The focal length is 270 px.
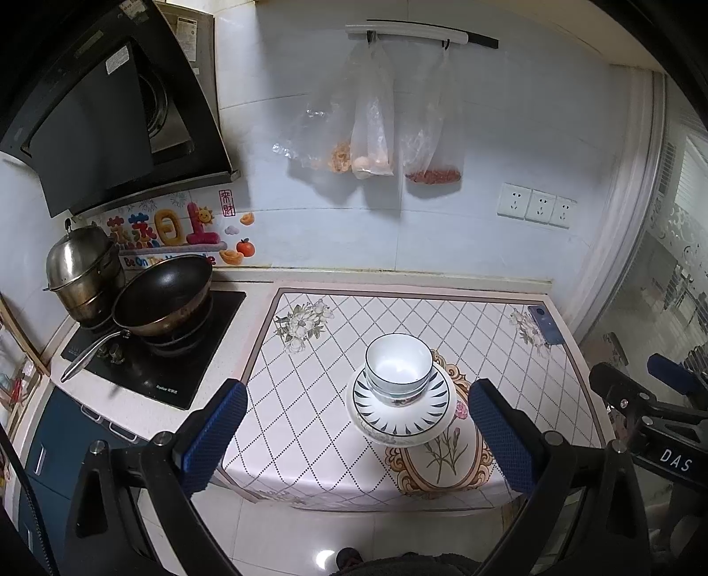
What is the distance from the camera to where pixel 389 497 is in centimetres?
38.4

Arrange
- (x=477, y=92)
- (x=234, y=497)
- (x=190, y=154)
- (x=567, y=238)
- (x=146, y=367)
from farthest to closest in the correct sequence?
(x=234, y=497)
(x=567, y=238)
(x=146, y=367)
(x=190, y=154)
(x=477, y=92)

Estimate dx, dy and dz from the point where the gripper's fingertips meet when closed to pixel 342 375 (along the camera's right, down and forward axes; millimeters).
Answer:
(-28, 119, 424)

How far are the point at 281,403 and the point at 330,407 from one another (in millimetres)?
100

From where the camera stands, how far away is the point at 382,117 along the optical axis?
43.0 cm

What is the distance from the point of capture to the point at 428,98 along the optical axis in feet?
1.41

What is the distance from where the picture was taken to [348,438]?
44.6 cm

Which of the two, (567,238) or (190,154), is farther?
(567,238)

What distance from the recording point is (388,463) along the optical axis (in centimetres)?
40.7

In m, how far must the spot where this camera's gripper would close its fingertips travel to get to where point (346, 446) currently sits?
0.38

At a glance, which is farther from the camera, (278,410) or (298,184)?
(298,184)

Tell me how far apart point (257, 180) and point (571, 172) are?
0.85 meters

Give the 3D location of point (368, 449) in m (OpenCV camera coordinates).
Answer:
(0.023, 0.262, 0.429)

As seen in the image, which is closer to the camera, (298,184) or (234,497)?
(298,184)

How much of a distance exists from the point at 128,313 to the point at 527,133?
1121 mm

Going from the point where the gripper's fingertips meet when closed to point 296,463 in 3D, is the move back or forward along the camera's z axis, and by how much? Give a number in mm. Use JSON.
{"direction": "forward", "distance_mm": 273}

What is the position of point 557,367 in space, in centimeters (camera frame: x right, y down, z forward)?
(51.9, 16.7, 53.9)

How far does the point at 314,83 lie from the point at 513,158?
19.72 inches

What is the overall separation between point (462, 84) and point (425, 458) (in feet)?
2.51

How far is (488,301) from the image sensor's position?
73.5 cm

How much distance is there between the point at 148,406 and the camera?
0.46 meters

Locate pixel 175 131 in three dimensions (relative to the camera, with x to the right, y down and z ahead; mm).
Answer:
(-416, -393, 425)

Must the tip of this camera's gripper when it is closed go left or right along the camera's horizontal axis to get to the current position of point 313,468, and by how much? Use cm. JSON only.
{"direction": "left", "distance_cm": 7.2}

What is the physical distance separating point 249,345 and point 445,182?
0.60 m

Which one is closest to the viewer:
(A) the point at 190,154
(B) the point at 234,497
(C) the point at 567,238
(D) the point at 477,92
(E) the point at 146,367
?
(D) the point at 477,92

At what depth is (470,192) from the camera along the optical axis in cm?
59.5

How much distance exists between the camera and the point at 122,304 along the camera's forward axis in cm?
52.7
